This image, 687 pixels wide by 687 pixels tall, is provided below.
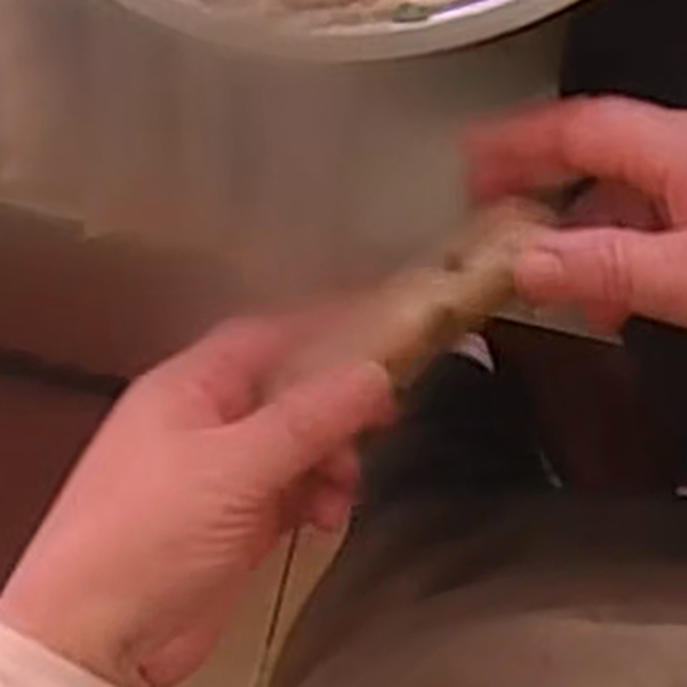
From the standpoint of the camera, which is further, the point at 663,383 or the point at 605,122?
the point at 663,383

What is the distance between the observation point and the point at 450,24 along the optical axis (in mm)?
383

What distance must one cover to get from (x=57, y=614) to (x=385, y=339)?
12.1 cm

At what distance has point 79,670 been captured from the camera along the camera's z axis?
36.7 centimetres

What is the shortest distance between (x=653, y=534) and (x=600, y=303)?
7.14 inches

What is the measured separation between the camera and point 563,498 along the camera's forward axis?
58.3 cm

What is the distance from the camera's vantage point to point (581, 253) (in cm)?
37.2

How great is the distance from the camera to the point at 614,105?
38.3cm

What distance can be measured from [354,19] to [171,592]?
0.171m

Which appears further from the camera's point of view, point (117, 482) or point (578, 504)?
point (578, 504)

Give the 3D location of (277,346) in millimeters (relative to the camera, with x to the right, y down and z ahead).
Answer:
(-21, 1, 422)

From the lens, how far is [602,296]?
1.208 feet

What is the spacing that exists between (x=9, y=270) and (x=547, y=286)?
3.422 feet

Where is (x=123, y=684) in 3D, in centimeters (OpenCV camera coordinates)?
(-6.0, 9.3, 38.0)

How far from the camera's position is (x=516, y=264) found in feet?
1.252

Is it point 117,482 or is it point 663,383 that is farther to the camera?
point 663,383

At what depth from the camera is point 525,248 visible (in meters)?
0.383

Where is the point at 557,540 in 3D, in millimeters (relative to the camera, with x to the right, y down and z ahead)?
(86, 79, 544)

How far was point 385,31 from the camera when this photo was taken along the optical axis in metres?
0.383

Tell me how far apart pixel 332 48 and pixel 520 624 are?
18.4 cm
